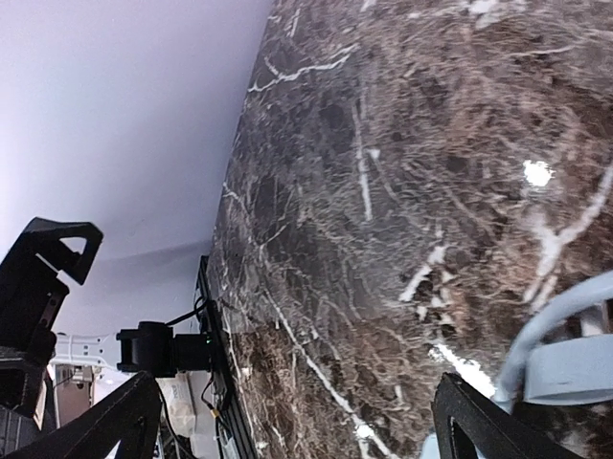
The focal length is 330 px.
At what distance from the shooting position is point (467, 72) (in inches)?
5.21

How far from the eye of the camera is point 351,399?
19.4cm

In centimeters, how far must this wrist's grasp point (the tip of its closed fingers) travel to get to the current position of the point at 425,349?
8.3

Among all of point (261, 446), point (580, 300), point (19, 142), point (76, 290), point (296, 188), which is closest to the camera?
point (580, 300)

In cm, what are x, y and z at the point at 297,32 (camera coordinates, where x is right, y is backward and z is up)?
(-0.1, -32.1, 22.0)

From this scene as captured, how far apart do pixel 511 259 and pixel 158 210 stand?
1.871 feet

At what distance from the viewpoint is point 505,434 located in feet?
0.182

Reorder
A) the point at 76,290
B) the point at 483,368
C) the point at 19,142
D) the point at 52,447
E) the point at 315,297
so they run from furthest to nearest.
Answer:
the point at 76,290 → the point at 19,142 → the point at 315,297 → the point at 483,368 → the point at 52,447

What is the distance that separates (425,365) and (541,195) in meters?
0.097

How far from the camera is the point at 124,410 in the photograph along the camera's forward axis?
0.071 m

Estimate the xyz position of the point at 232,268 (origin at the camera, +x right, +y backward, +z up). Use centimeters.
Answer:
(-9.2, -45.3, -5.3)

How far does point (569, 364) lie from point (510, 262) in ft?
0.185

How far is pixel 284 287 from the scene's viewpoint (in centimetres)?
29.7

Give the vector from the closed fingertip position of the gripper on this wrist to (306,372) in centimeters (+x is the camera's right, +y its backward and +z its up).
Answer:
(0.6, -15.5, -6.3)

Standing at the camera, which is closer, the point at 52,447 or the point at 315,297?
the point at 52,447

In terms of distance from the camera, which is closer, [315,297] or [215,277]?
[315,297]

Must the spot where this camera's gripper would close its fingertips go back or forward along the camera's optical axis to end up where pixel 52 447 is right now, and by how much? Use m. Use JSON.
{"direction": "back", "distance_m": 0.047}

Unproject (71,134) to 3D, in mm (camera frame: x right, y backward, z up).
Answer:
(-377, -442, 160)

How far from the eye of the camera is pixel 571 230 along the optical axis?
8.9 centimetres

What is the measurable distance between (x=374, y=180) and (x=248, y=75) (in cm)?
39.4

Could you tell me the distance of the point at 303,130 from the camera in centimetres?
28.9

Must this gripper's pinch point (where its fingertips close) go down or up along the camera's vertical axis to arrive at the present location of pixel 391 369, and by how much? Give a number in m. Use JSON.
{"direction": "down", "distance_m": 0.025}

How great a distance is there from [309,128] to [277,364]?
22.2cm

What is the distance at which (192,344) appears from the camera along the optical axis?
0.479 m

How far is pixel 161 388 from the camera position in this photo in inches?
28.43

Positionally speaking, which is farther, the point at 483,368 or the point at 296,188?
the point at 296,188

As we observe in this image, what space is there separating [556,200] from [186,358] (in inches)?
19.93
